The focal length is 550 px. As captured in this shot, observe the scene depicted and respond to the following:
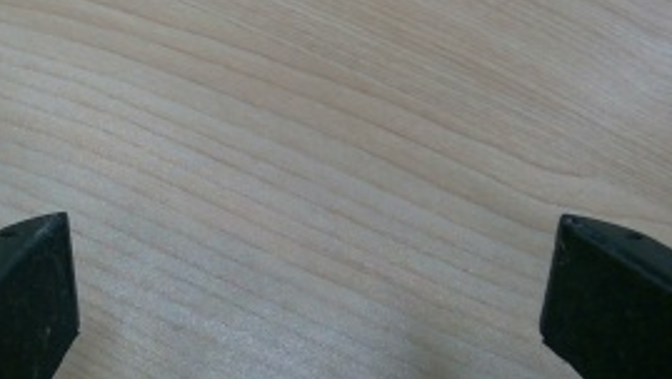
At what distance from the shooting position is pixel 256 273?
4.87 inches

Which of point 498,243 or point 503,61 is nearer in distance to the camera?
point 498,243

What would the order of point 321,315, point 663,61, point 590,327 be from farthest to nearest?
1. point 663,61
2. point 321,315
3. point 590,327

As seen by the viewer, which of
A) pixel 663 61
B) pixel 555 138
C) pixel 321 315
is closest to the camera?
pixel 321 315

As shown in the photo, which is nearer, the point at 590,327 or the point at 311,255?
the point at 590,327

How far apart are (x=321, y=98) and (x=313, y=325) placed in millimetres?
62

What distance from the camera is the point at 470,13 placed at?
0.573ft

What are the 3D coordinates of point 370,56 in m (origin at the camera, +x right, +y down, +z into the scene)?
(0.009, -0.038, 0.159)

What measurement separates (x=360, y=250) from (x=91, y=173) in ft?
0.223

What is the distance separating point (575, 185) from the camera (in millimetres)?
152

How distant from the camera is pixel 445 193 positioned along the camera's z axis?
14.3cm

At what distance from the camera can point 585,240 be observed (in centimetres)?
8.2

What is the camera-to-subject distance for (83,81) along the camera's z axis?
0.449ft

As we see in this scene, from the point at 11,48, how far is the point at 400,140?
0.108 meters

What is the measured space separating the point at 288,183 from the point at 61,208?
0.181 ft

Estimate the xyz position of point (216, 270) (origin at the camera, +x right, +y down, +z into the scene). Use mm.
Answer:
(-28, 19, 122)

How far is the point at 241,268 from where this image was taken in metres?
0.123

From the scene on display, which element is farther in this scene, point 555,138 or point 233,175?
point 555,138

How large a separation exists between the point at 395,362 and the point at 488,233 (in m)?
0.041

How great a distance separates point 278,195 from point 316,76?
3.9 centimetres

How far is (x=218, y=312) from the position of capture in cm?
11.8

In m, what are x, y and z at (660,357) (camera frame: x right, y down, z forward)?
(0.040, 0.021, 0.073)

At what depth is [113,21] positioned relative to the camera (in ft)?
0.485
